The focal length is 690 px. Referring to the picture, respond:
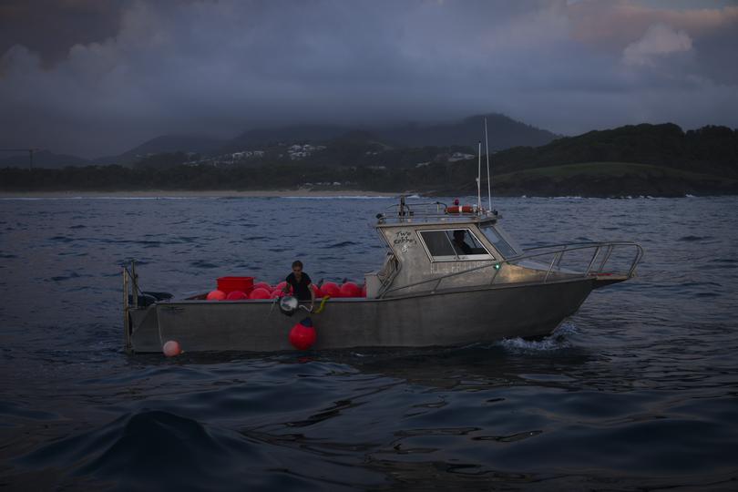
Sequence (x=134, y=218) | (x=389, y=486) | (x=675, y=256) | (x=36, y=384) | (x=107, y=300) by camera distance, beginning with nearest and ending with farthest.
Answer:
(x=389, y=486), (x=36, y=384), (x=107, y=300), (x=675, y=256), (x=134, y=218)

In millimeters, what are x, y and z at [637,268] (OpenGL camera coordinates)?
(9366, -779, -24188)

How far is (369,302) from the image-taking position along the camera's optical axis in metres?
12.5

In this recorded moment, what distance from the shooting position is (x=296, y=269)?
42.3ft

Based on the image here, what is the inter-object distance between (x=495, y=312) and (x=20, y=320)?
478 inches

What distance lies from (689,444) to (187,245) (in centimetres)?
3209

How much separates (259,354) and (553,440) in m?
6.34

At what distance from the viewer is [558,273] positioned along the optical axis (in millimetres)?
12617

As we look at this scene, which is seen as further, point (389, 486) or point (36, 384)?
point (36, 384)

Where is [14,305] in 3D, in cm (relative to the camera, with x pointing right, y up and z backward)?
(-991, -167, -1934)

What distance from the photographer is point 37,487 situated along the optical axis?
719 centimetres

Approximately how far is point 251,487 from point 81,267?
23238mm

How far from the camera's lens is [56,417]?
973cm

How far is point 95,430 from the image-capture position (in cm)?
888

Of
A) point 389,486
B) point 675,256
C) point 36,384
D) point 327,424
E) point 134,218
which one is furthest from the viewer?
point 134,218

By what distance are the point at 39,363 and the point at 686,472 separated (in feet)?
37.3

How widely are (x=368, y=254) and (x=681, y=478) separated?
23209mm

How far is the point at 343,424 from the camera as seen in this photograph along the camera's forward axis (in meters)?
9.18

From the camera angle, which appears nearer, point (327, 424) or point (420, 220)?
point (327, 424)

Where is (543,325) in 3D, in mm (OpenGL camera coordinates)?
(3210, -1467, -12750)

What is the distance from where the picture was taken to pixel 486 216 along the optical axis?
1337 cm

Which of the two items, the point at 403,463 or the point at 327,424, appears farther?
the point at 327,424

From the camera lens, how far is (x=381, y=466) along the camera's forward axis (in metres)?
7.65
